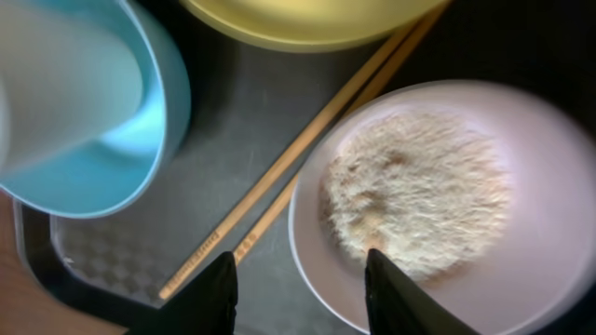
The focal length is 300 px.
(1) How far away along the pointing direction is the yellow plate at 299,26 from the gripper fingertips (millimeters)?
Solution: 90 millimeters
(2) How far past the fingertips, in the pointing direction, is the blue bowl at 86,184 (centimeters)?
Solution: 7.4 centimeters
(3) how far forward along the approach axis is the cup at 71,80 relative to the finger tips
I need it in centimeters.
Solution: 4.7 centimeters
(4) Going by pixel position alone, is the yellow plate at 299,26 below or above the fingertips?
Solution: Above
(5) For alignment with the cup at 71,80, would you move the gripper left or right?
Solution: Left
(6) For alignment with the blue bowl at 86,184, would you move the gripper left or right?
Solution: Left
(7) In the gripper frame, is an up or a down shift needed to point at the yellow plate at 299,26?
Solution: Up
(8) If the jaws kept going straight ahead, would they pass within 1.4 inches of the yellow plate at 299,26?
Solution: Nope
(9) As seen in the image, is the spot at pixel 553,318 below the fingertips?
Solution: Yep
